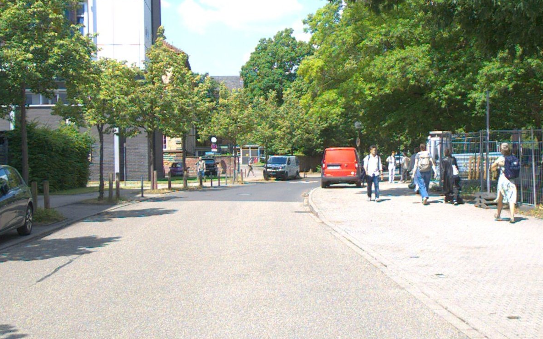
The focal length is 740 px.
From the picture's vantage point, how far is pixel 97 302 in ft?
25.8

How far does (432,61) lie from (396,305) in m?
36.1

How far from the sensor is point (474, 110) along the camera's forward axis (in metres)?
43.8

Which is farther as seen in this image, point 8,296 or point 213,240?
point 213,240

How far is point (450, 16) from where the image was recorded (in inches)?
778

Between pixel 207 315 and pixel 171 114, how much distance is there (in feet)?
91.9

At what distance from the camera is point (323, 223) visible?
57.7 feet

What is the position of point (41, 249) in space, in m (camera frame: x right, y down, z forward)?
(-4.08, 1.35, 13.15)

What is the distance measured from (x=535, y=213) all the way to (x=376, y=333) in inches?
488

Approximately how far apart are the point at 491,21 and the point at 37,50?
1228cm

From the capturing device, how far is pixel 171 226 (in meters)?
16.9

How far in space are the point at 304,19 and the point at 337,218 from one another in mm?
32409

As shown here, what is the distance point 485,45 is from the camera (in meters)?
20.7

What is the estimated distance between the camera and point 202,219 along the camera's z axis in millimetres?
18931

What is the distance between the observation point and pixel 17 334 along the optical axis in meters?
6.60

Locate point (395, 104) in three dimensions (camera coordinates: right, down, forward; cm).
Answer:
(804, -403, 4799)

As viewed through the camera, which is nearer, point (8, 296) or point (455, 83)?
point (8, 296)

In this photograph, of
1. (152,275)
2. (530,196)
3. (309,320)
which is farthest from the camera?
(530,196)

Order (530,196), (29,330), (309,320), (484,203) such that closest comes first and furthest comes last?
(29,330) < (309,320) < (484,203) < (530,196)

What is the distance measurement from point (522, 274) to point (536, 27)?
9.46m

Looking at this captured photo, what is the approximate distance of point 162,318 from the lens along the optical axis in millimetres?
7106

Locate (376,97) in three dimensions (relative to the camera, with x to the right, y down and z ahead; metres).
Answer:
(6.97, -4.57, 49.16)

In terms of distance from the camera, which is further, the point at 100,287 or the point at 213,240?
the point at 213,240
